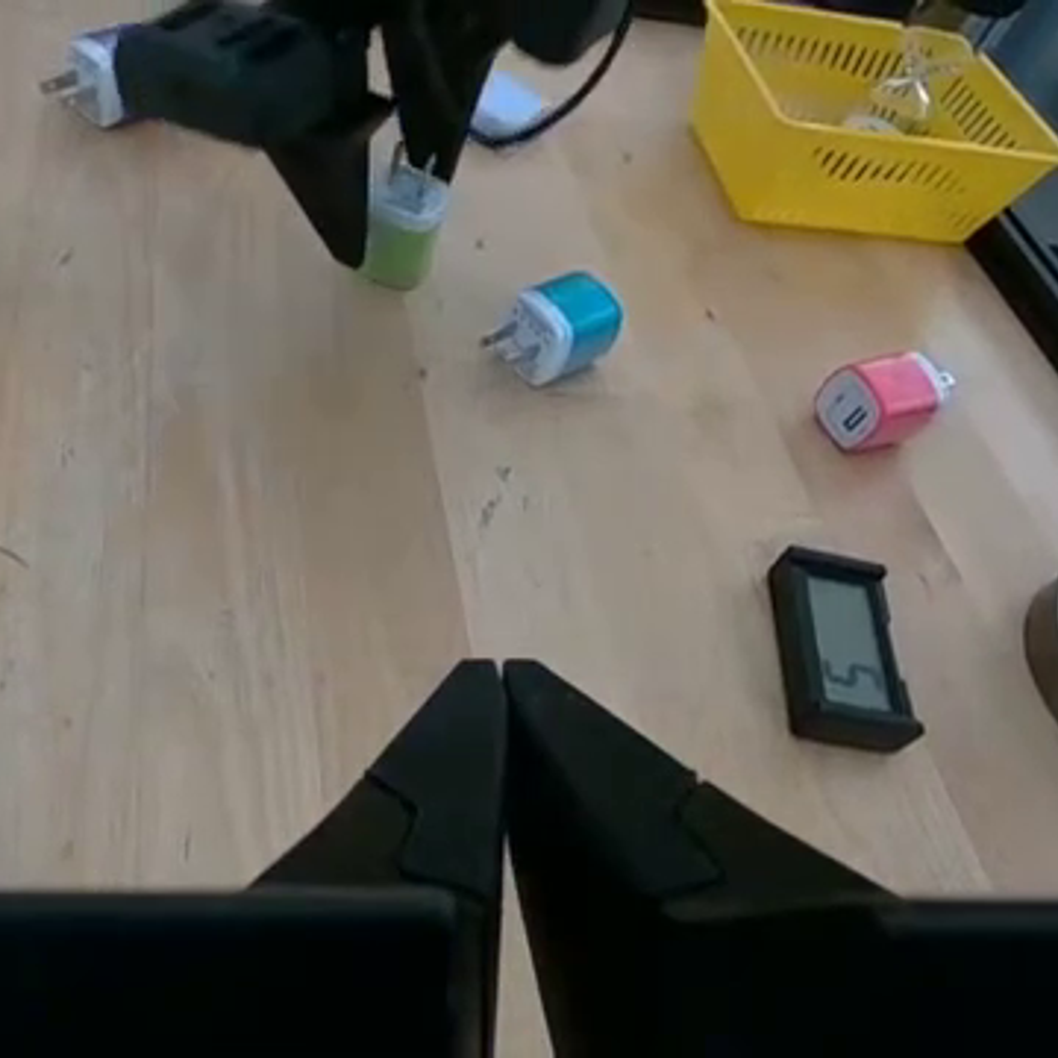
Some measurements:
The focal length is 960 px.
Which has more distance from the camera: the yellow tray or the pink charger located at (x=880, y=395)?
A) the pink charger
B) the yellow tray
B) the yellow tray

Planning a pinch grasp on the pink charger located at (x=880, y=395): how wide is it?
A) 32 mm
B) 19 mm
A) 32 mm

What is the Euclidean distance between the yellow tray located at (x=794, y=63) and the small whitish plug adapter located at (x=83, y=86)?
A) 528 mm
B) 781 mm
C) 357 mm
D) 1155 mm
C) 357 mm

